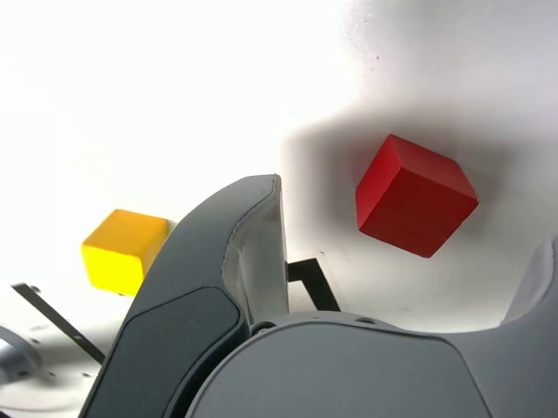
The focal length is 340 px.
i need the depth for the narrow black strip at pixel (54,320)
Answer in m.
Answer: 0.341 m
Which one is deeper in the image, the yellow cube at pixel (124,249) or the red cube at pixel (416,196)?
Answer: The yellow cube
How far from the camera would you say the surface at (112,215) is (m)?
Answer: 0.234 m
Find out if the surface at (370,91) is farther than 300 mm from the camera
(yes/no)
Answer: No
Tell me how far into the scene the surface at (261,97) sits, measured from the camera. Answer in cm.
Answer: 17.9 cm
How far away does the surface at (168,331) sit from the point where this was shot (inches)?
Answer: 2.7 in
